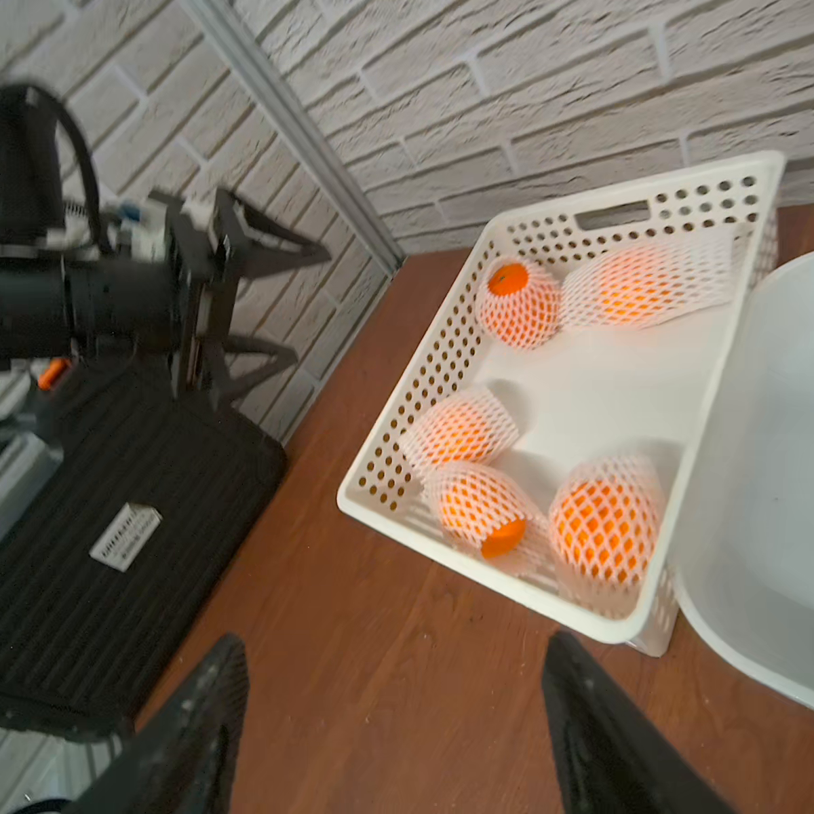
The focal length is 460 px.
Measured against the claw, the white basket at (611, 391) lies right.
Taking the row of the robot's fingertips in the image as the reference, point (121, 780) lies below it.
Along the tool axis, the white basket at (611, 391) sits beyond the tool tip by 0.285 m.
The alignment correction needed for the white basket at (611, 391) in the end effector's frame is 0.177 m to the right and 0.077 m down.
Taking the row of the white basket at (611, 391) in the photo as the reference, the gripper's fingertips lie below it.
